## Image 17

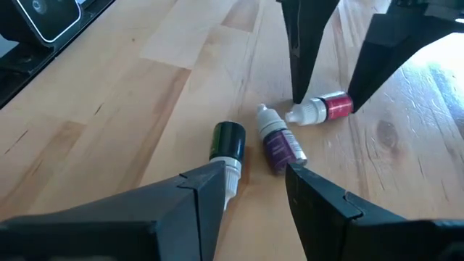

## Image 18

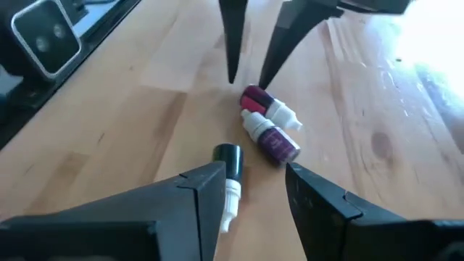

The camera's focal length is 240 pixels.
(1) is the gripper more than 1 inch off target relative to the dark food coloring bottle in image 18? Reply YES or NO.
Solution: NO.
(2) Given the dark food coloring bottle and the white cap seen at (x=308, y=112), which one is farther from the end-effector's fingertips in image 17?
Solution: white cap
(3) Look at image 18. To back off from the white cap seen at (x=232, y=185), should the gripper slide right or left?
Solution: right
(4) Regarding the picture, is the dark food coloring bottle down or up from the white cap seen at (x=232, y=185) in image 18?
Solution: up
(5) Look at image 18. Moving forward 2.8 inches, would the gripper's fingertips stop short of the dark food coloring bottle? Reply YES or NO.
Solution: NO.
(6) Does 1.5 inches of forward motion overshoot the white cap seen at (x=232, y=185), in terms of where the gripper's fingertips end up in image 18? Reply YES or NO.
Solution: YES.
